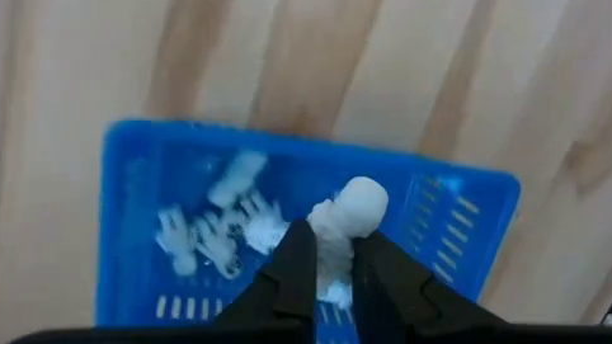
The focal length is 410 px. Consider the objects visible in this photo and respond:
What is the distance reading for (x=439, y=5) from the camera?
0.19m

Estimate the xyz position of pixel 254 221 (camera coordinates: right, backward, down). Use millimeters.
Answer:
(-23, -185, 22)

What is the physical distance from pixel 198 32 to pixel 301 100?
5.3cm

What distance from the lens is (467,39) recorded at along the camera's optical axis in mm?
194

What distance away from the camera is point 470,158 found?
218mm

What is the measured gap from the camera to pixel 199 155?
18.4cm

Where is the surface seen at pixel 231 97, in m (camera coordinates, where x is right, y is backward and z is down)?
(-0.033, -0.181, -0.033)

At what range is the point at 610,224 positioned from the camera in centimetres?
25.6

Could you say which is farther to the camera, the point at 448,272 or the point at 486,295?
the point at 486,295

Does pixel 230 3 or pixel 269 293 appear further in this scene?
pixel 230 3

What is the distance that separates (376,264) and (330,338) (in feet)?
0.46

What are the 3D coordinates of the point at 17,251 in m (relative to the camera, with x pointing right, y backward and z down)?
(-0.134, -0.187, 0.037)

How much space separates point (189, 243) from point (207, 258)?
0.047 feet

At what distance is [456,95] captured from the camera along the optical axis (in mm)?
204

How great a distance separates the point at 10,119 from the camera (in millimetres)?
166

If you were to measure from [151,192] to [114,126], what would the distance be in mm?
58

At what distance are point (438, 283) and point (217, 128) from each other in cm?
8.2

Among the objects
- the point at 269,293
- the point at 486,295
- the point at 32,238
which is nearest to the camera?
the point at 269,293

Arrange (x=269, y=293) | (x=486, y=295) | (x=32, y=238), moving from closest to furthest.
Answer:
(x=269, y=293)
(x=32, y=238)
(x=486, y=295)

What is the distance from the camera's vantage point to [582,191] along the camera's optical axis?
0.24 meters

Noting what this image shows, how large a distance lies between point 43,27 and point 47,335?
0.16m

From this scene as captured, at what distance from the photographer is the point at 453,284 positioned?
18.5cm

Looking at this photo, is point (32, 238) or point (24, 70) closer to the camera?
point (24, 70)
